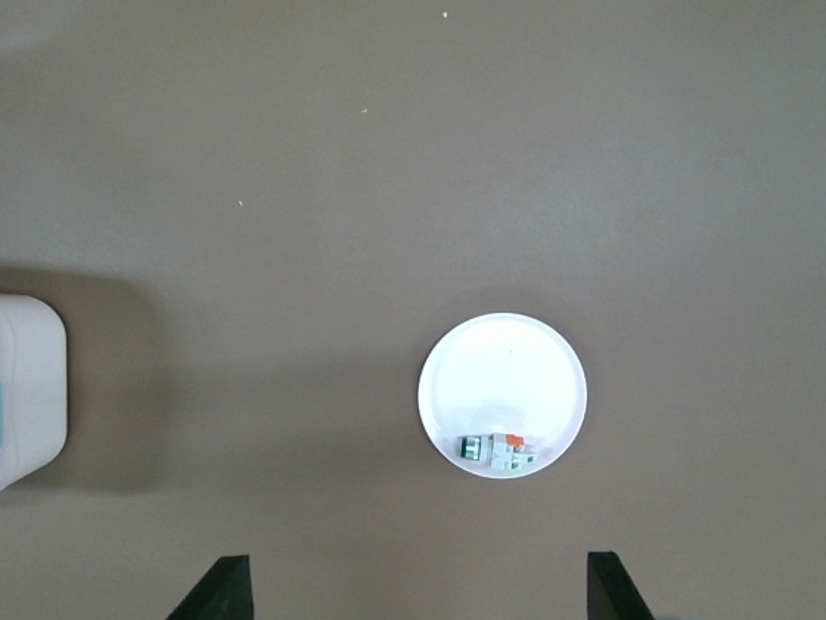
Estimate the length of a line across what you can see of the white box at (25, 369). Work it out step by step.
Physical size ≈ 18.5 cm
Endpoints: (25, 297), (25, 476)
Size in pixels = 476 - 297 = 179 px
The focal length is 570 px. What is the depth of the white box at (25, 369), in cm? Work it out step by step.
Depth = focal length * physical size / size in pixels = 570 * 18.5 / 179 = 58.9 cm
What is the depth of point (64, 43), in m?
0.606
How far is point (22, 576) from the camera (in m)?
0.683
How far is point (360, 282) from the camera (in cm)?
63.2
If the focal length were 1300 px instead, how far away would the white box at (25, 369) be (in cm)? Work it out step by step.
Depth = focal length * physical size / size in pixels = 1300 * 18.5 / 179 = 134.4 cm
